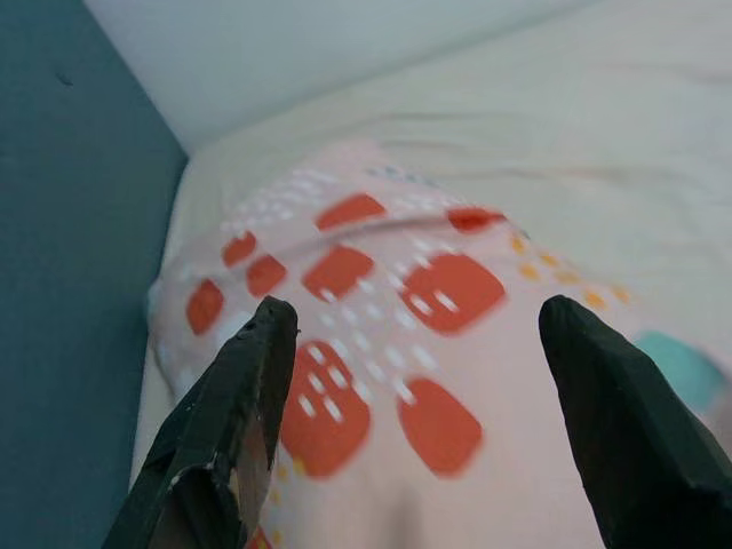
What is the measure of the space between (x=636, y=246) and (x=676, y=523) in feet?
1.60

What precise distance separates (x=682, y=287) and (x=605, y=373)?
0.44m

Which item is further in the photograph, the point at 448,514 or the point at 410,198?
the point at 410,198

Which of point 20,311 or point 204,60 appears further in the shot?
point 204,60

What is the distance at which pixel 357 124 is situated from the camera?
2.703 ft

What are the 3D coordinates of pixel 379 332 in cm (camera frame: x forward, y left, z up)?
(31.4, -0.4, -3.9)

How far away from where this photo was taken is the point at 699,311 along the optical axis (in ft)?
1.39

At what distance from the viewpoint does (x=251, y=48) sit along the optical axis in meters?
0.87

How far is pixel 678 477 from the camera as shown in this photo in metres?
0.06

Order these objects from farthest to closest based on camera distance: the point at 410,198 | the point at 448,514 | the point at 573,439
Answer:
the point at 410,198
the point at 448,514
the point at 573,439

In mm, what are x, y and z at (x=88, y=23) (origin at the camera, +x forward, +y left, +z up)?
(770, 465, 410)

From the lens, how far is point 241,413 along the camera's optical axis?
73 millimetres

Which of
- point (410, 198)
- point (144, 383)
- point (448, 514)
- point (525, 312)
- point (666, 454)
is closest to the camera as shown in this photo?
point (666, 454)

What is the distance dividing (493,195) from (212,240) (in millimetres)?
347

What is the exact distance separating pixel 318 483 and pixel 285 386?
0.668ft

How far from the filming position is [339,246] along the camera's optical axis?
38.8cm

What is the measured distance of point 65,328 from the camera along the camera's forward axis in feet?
1.60

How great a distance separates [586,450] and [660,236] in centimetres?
48.6

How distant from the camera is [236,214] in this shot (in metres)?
0.51

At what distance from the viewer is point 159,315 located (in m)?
0.50

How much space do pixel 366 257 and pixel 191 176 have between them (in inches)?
24.65

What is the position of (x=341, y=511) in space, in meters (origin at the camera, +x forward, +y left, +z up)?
(0.266, 0.018, -0.135)

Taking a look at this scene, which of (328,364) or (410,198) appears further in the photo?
(410,198)
